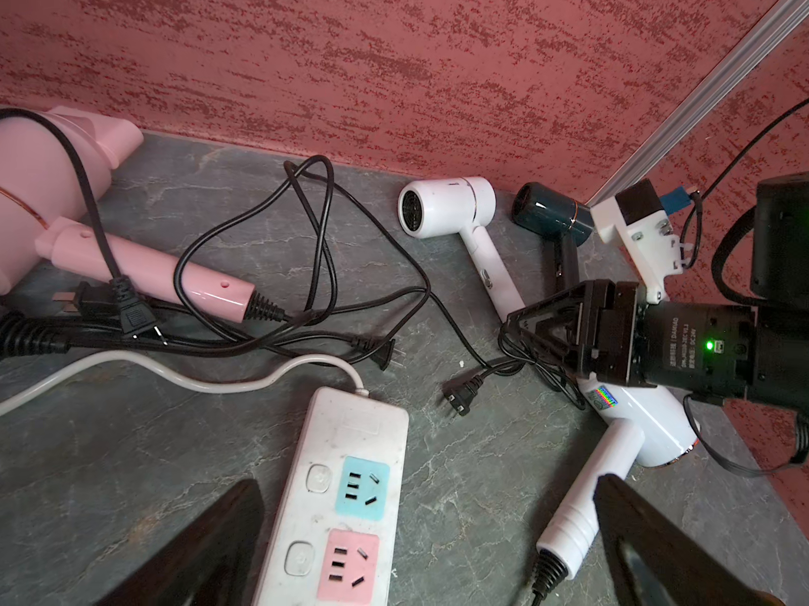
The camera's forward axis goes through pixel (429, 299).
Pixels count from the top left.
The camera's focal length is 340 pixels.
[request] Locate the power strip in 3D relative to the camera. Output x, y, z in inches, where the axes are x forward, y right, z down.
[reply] (8.5, -2.4, 5.6)
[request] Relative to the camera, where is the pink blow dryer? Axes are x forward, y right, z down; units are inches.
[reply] (8.7, -10.2, -2.1)
